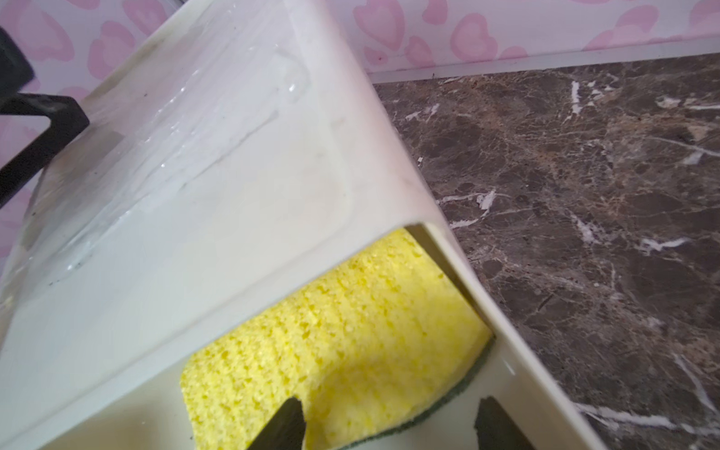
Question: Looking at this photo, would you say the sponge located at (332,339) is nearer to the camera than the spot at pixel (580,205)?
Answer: Yes

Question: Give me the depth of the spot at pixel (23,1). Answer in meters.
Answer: Roughly 0.402 m

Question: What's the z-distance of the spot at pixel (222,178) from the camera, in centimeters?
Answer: Roughly 10.9 cm

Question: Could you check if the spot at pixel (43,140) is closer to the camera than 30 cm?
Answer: Yes

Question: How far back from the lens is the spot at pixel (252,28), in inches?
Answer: Roughly 5.7 in

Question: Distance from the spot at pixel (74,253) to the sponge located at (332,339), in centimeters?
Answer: Roughly 11.4 cm

